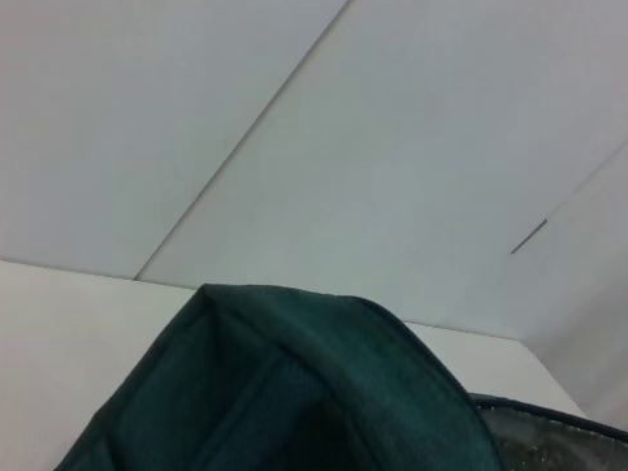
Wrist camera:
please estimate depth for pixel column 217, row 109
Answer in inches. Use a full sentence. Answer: Pixel column 217, row 109 is at a depth of 16.5 in.
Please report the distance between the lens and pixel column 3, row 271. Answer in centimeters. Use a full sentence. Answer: From where the picture was taken, pixel column 3, row 271 is about 41.2 cm away.
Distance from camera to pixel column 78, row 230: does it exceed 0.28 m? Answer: yes
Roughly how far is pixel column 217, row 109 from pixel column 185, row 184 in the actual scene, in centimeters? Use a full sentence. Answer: A string stretched from pixel column 217, row 109 to pixel column 185, row 184 would measure 5.2 cm.
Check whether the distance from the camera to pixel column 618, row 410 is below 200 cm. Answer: yes
